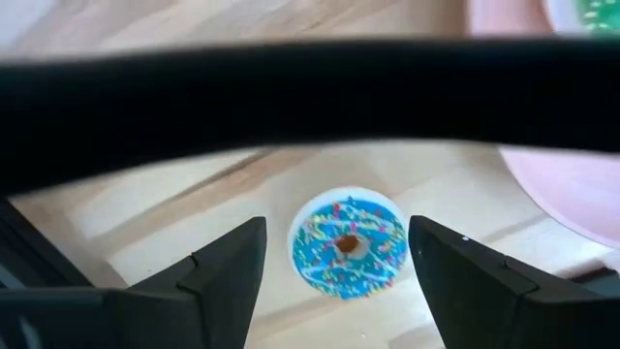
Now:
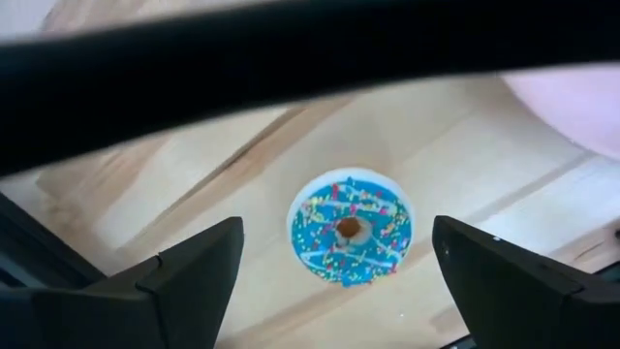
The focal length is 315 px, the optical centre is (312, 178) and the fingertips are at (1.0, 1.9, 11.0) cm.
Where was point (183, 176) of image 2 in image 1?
[178, 177]
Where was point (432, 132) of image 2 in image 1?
[423, 174]
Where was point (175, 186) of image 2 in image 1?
[170, 185]
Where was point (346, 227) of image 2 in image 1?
[345, 243]
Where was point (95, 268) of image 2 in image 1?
[63, 256]
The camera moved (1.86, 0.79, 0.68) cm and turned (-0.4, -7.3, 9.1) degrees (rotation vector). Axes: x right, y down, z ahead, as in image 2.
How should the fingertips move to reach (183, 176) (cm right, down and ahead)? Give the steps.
In image 1: (178, 177)
Lens distortion: small
Without the rotation = (178, 177) rotated by (0.4, 7.3, -9.1) degrees = (224, 192)
Shift in x = 224 - 183 = 41 px
Pixels from centre = 224 - 312 = -88 px
Depth = (focal length * move right - pixels from centre * move ahead) / shift = (315 * 1.86 - (-88) * 0.68) / 41 = (585.9 - (-59.84)) / 41 = 645.74 / 41 = 15.7 cm
Right of the camera = (x - centre x) * depth / focal length = (183 - 312) * 15.7 / 315 = -6.4 cm
Down from the camera = (y - centre y) * depth / focal length = (176 - 178) * 15.7 / 315 = -0.1 cm
From the fingertips = (right, down, depth) - fingertips = (-6.4, -0.1, 15.7) - (1.0, 1.9, 11.0) = (-7.4, -2.0, 4.7) cm
Between the fingers? no
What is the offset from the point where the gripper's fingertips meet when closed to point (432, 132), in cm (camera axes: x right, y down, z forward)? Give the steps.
In image 1: (423, 174)
Lens distortion: small
Without the rotation = (423, 174) rotated by (0.4, 7.3, -9.1) degrees = (468, 150)
Shift in x = 468 - 432 = 36 px
Pixels from centre = 468 - 312 = 156 px
Depth = (focal length * move right - pixels from centre * move ahead) / shift = (315 * 1.86 - 156 * 0.68) / 36 = (585.9 - 106.08) / 36 = 479.82 / 36 = 13.3 cm
Right of the camera = (x - centre x) * depth / focal length = (432 - 312) * 13.3 / 315 = 5.1 cm
Down from the camera = (y - centre y) * depth / focal length = (132 - 178) * 13.3 / 315 = -1.9 cm
From the fingertips = (right, down, depth) - fingertips = (5.1, -1.9, 13.3) - (1.0, 1.9, 11.0) = (4.1, -3.8, 2.3) cm
Between the fingers? no
